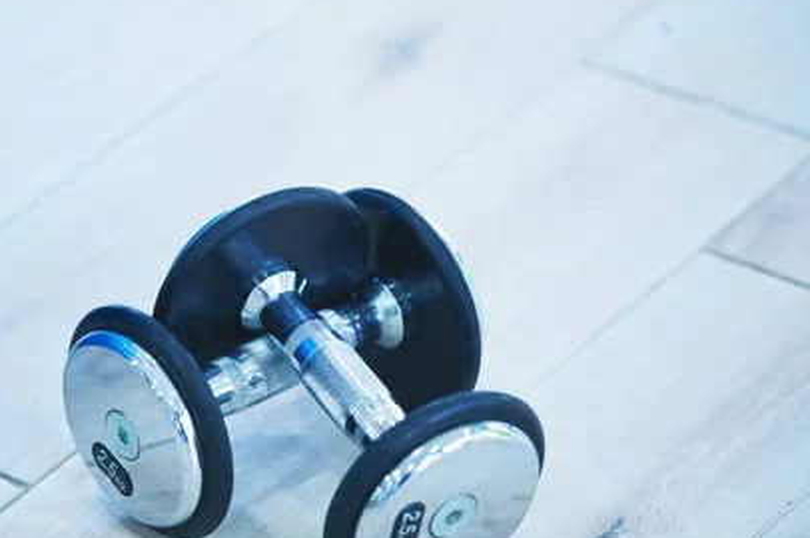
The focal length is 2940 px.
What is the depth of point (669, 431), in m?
1.546
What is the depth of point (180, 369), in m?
1.396
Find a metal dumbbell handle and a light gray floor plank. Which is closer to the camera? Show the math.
Metal dumbbell handle: pixel (320, 361), depth ≈ 143.1 cm
Light gray floor plank: pixel (314, 126), depth ≈ 177.4 cm
Compare the depths: 143.1 < 177.4
Closer: metal dumbbell handle
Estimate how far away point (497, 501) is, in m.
1.401
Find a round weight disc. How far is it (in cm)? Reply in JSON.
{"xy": [148, 423], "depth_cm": 141.2}
